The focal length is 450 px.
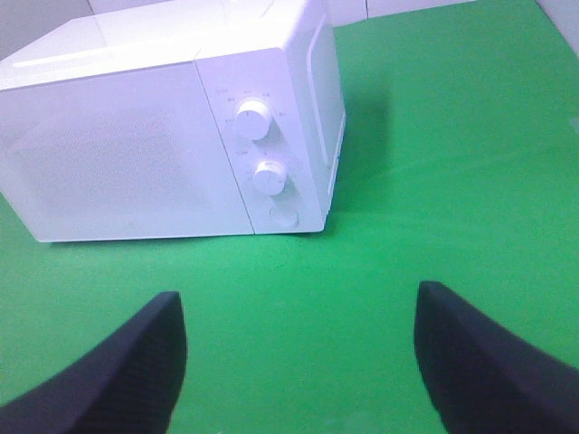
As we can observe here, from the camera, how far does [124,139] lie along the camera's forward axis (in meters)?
0.513

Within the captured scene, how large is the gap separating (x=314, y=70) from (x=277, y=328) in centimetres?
28.9

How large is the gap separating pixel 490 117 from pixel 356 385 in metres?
0.499

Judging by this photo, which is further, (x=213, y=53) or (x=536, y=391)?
(x=213, y=53)

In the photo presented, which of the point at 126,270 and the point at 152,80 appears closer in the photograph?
the point at 152,80

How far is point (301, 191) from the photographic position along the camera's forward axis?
1.701ft

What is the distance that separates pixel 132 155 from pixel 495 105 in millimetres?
571

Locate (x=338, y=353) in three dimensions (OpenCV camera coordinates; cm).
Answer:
(4.8, 15.0, 44.8)

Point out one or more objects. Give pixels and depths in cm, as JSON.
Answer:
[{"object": "microwave", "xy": [173, 136], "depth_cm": 50.0}]

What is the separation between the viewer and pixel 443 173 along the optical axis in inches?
25.00

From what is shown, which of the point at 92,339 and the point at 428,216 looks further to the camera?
the point at 428,216

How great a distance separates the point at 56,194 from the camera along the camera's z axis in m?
0.588

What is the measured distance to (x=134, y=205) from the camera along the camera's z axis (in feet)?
1.895

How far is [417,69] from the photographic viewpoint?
0.887 m

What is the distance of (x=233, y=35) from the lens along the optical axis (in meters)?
0.474

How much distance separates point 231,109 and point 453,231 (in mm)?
301

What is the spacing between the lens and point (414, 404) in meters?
0.397

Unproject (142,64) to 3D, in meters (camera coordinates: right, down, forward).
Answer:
(-0.148, -0.137, 0.457)
